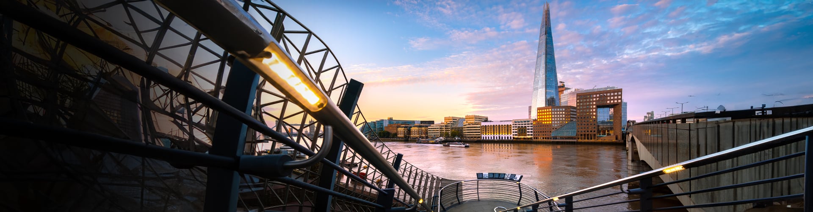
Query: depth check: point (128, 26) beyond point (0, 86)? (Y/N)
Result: Y
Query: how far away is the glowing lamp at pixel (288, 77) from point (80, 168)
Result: roughly 76.5cm
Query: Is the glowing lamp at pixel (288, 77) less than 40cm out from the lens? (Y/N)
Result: N
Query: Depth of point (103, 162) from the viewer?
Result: roughly 114.3cm
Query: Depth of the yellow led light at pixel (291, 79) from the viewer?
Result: roughly 94.9cm
